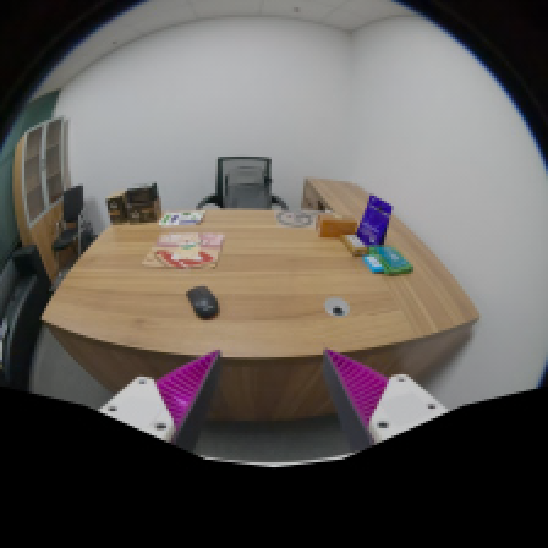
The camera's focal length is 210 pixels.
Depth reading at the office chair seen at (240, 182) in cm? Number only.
145.1

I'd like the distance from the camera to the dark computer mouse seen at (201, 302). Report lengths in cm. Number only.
47.4

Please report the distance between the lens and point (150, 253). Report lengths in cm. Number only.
64.6

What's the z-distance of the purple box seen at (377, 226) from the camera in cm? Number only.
75.3

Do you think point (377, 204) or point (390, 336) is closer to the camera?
point (390, 336)

